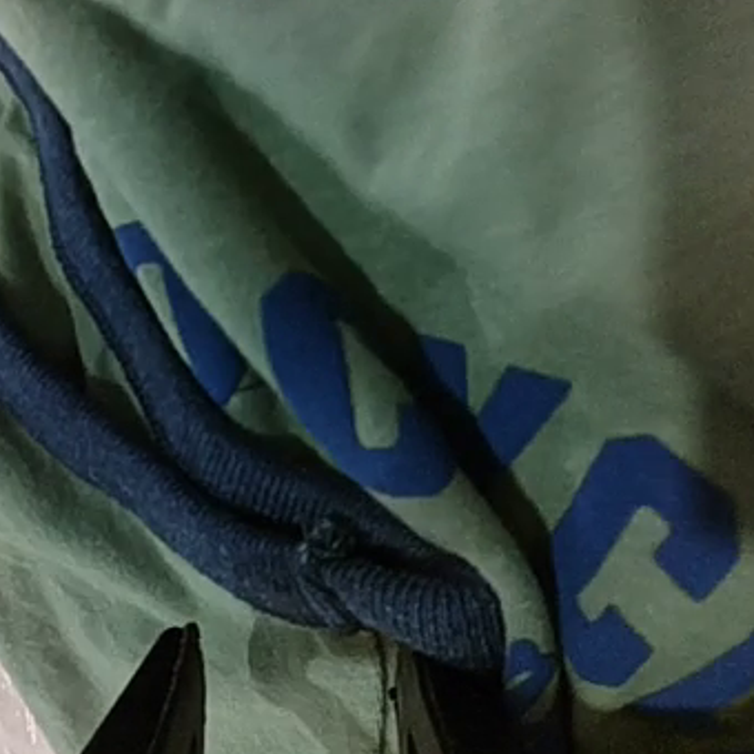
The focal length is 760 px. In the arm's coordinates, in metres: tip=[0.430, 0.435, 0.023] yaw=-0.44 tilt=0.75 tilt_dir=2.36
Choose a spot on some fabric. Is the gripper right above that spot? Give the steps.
Fabric: at (542, 196)
Spot straight below the gripper: (330, 637)
Offset right in the picture ≈ 0.026 m
Offset up in the picture ≈ 0.063 m
Picture right, in the arm's axes = (cos(yaw), sin(yaw)) = (cos(-0.44), sin(-0.44)) = (0.905, -0.426)
Picture up, in the arm's axes = (-sin(yaw), cos(yaw)) = (0.426, 0.905)
Move = offset right × picture right + offset up × picture up = 0.026 × (0.905, -0.426) + 0.063 × (0.426, 0.905) = (0.050, 0.046) m
Target = tip + move = (0.430, 0.435) + (0.050, 0.046) = (0.480, 0.481) m
Length of the move = √(0.050² + 0.046²) = 0.068 m
Lined up (within 0.02 m)? 0.068 ≥ 0.02, so no
